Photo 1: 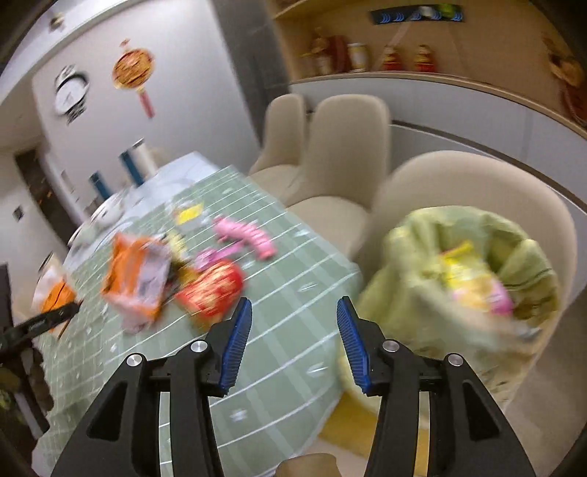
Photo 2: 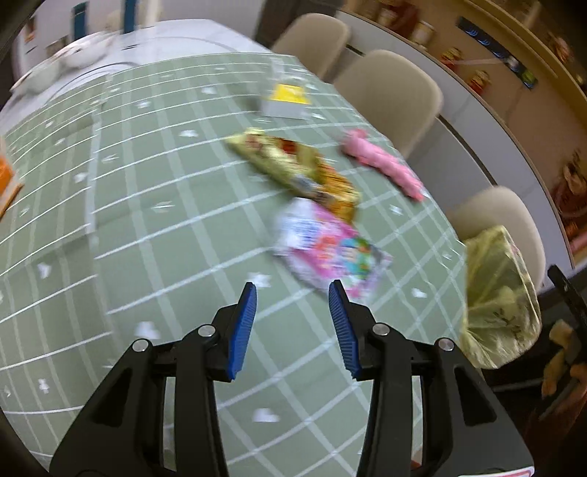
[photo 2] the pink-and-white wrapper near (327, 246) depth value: 19.1 cm
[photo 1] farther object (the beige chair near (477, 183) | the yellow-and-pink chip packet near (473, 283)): The beige chair
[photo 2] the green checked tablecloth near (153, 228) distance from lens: 16.5 cm
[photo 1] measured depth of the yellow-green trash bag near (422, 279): 16.0 cm
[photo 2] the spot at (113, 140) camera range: 18.8 cm
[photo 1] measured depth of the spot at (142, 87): 121.4 cm
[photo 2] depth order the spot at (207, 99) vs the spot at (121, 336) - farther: The spot at (207, 99)
